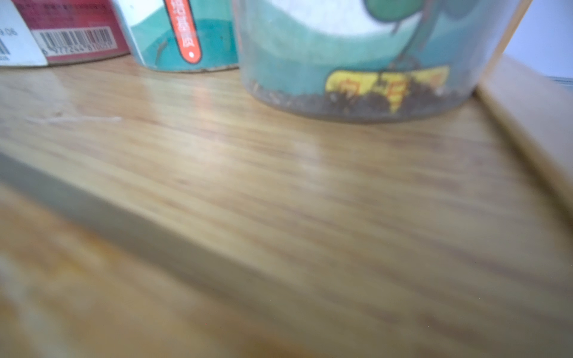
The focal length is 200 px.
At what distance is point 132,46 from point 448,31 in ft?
0.397

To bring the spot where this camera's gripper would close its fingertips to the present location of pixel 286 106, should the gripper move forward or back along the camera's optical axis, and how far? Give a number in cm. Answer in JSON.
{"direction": "back", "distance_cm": 3.8}

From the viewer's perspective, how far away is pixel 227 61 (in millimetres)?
93

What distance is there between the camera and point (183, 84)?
0.080 metres

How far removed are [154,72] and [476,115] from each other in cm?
12.5

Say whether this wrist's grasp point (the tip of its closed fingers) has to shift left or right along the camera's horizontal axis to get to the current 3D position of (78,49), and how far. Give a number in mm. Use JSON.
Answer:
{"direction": "left", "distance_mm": 110}

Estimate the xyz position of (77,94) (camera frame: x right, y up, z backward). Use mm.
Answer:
(-74, 27, -72)

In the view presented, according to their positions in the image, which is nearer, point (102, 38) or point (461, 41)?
point (461, 41)

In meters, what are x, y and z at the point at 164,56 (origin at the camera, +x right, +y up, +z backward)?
(-0.053, 0.049, -0.090)

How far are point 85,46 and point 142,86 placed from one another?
6.8cm

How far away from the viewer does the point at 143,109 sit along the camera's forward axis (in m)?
0.061

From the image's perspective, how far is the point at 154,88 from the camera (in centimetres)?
7.6

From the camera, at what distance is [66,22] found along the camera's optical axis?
10.1 cm

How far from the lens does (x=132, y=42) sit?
93 mm

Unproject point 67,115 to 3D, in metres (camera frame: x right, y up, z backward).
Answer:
(-0.063, 0.016, -0.059)

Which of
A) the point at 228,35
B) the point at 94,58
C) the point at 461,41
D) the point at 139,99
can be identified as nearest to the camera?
the point at 461,41

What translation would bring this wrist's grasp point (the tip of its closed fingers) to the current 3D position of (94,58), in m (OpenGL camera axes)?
(-0.107, 0.112, -0.018)

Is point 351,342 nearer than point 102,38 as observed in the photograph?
Yes

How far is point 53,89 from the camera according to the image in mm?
77

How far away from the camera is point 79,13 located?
10.3cm

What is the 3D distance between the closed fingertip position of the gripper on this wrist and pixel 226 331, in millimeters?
82

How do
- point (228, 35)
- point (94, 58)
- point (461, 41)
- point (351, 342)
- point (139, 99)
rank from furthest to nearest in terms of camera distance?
1. point (94, 58)
2. point (228, 35)
3. point (139, 99)
4. point (461, 41)
5. point (351, 342)

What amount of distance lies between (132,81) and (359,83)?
9.0 cm

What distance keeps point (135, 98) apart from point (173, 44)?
3.4 cm

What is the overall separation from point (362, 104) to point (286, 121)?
0.064ft

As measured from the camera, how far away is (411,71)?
45mm

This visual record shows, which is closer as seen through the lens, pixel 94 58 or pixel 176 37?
pixel 176 37
